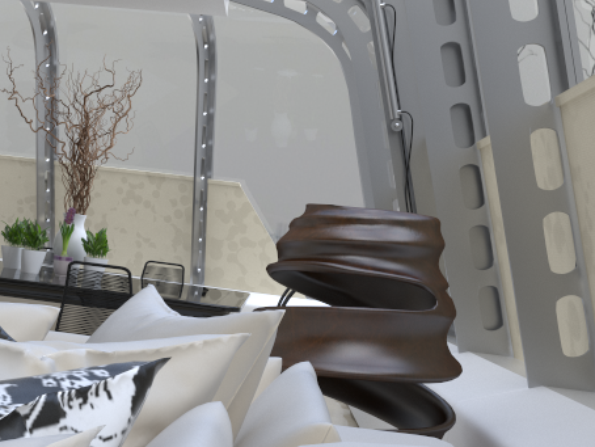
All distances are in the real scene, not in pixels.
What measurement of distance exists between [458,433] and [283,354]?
0.95 meters

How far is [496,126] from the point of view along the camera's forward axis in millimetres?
4076

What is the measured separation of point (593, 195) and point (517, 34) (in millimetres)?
668

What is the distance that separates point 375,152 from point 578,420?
218 inches

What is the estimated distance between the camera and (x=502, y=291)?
5599 millimetres

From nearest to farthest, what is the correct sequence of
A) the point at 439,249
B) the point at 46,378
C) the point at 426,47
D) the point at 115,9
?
the point at 46,378 → the point at 439,249 → the point at 426,47 → the point at 115,9

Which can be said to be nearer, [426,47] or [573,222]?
[573,222]

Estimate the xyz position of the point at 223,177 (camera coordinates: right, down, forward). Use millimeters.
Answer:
(-686, -422, 10822)

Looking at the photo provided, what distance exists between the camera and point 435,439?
2714 mm

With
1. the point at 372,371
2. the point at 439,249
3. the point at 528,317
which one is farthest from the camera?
the point at 528,317

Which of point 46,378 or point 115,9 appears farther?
point 115,9

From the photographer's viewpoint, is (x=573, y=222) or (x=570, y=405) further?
(x=573, y=222)

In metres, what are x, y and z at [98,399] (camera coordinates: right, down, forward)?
(-0.19, 0.17, 1.10)

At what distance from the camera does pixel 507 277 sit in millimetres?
5387

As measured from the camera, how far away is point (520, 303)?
4057 millimetres

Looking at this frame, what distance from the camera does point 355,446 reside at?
4.48 ft

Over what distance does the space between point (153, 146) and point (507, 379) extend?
23.0ft

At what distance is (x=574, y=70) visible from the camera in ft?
13.2

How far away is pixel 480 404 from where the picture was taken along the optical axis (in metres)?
3.90

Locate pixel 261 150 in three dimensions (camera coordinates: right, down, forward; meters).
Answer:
(-0.33, -0.67, 10.67)

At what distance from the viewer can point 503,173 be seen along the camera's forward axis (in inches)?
160

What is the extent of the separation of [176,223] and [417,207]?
14.2 ft

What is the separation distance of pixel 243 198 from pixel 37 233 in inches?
128
